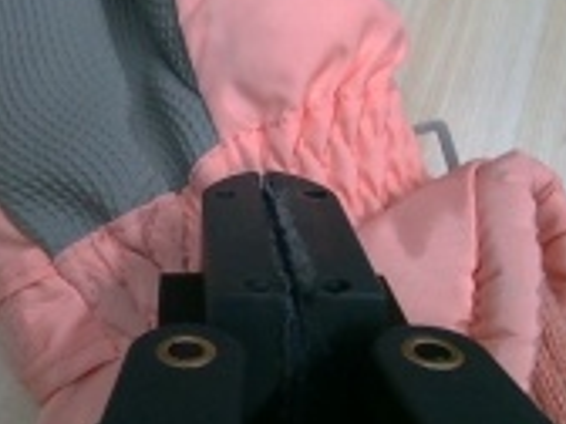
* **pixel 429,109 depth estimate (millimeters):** 175
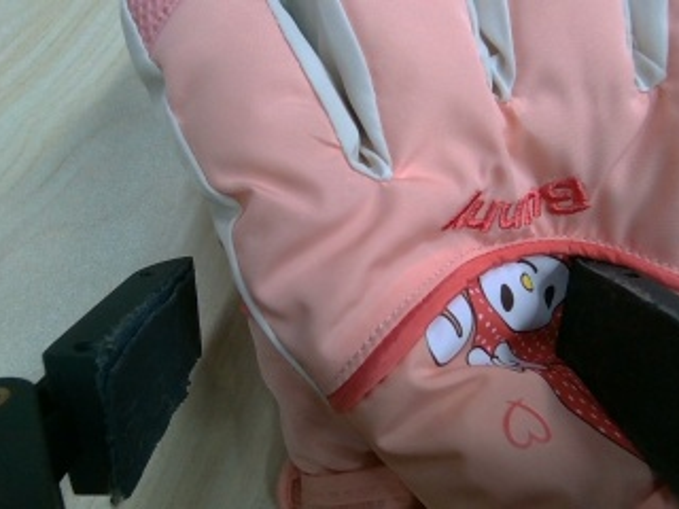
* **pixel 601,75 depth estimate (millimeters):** 81
